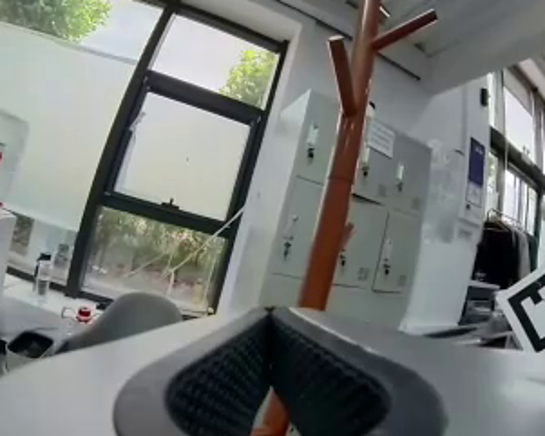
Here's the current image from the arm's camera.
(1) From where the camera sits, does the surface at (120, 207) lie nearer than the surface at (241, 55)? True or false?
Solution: True.
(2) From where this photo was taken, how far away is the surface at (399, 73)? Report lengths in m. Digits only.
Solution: 2.0
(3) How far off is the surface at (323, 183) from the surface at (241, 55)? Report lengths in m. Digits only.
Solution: 1.3
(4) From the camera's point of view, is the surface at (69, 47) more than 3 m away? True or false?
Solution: False.
